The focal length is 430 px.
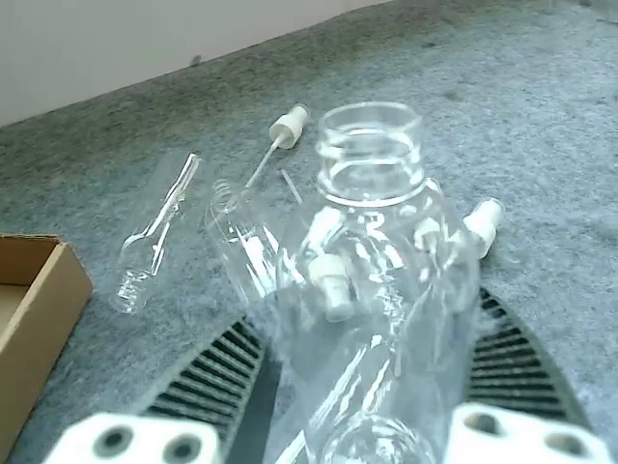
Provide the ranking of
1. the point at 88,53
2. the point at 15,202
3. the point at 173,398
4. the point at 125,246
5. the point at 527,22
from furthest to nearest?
the point at 527,22 > the point at 88,53 > the point at 15,202 > the point at 125,246 > the point at 173,398

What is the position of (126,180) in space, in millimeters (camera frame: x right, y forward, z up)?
(-139, 335, 39)

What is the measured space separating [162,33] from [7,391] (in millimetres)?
360

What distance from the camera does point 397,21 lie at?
20.52 inches

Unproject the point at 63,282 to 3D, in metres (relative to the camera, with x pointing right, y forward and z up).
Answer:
(-0.128, 0.229, -0.027)

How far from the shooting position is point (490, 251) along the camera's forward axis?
27.1 cm

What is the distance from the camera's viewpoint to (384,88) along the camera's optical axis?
417mm

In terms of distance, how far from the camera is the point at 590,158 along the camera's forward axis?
33.3 cm

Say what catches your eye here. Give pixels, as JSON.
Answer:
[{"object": "bottle", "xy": [372, 173]}]

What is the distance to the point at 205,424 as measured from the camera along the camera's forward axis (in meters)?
0.084

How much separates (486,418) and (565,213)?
26.2 centimetres

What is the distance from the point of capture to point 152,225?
299 millimetres

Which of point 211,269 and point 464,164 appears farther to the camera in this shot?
point 464,164

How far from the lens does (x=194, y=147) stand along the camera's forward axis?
14.23 inches

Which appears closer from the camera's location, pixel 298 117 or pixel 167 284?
pixel 167 284

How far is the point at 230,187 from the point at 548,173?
0.770 feet

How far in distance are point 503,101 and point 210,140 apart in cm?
26.2

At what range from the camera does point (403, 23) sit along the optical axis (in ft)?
1.695
